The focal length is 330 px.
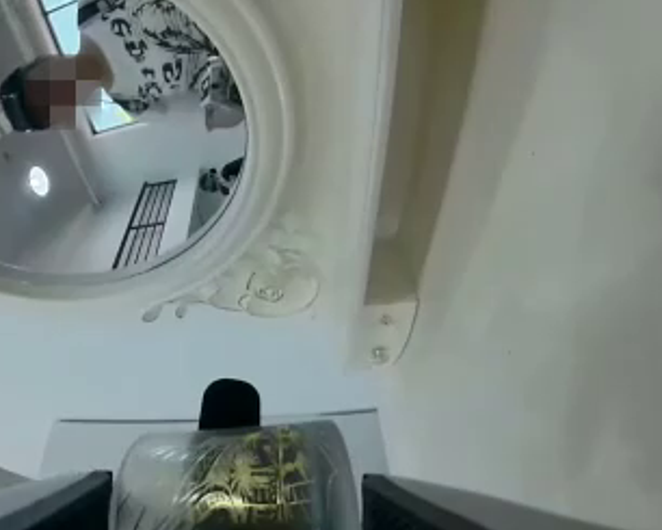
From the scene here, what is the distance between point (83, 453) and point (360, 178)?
1353 millimetres

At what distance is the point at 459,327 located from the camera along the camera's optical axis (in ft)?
1.126

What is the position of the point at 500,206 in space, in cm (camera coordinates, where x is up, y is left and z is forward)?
(4.5, -12.8, 25.1)

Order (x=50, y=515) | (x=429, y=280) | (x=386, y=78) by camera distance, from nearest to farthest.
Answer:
(x=50, y=515), (x=386, y=78), (x=429, y=280)

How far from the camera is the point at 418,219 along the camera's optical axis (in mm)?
397

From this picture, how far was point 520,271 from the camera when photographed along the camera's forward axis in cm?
24.2

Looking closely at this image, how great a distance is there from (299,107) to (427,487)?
12.68 inches

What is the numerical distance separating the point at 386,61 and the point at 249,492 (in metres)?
0.242

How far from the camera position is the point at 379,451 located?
1.069m

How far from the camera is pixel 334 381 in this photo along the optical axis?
88.9 cm

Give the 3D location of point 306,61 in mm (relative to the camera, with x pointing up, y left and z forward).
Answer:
(189, 14, 291)

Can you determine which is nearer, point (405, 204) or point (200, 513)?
point (200, 513)

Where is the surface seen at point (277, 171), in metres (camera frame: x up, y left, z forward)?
(0.102, 0.054, 0.353)

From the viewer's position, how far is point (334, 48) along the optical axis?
0.290m

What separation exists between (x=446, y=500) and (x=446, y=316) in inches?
11.84

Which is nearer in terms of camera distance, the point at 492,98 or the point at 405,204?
the point at 492,98

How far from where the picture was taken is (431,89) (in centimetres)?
31.8

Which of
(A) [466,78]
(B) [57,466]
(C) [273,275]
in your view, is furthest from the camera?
(B) [57,466]

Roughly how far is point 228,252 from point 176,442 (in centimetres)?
35.7

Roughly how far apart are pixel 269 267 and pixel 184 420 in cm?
83.4

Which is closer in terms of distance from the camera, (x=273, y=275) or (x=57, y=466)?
(x=273, y=275)

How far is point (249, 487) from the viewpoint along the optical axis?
84mm

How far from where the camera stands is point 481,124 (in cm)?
25.5
